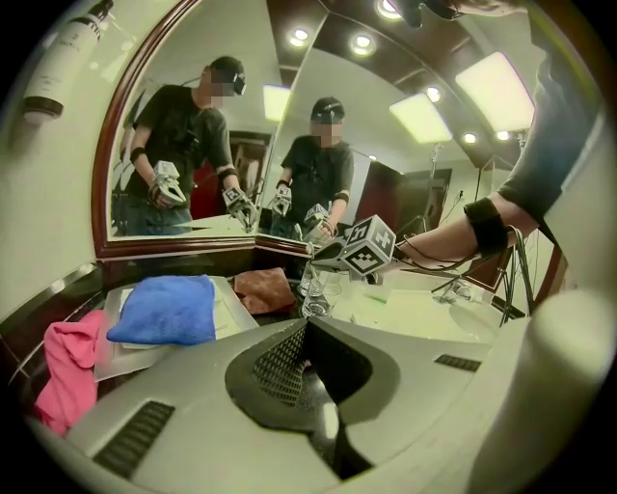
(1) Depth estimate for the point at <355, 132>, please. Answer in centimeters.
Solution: 153.6 cm
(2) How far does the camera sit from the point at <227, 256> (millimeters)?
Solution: 368 mm
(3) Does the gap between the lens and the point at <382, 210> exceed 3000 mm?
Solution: no
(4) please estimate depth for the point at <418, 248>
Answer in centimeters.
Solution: 23.3 cm
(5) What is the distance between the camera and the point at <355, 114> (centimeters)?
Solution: 127.9 cm
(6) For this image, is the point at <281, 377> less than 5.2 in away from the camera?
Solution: yes
